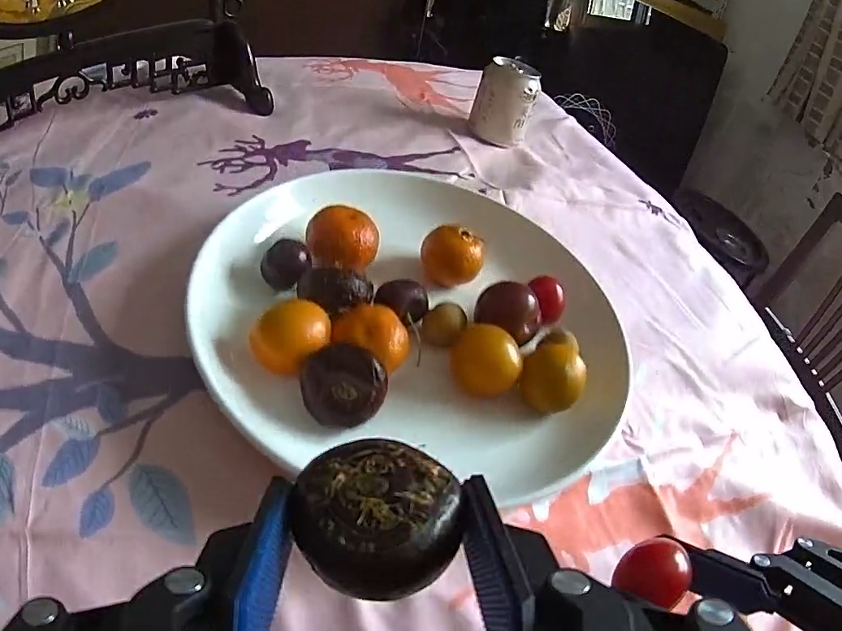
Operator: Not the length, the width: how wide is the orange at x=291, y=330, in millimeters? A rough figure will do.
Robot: Roughly 40 mm.
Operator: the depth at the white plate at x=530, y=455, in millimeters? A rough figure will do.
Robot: Roughly 247 mm.
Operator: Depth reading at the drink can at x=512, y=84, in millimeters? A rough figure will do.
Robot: Roughly 442 mm.
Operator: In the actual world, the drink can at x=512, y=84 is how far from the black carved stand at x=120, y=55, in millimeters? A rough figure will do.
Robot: Roughly 398 mm.
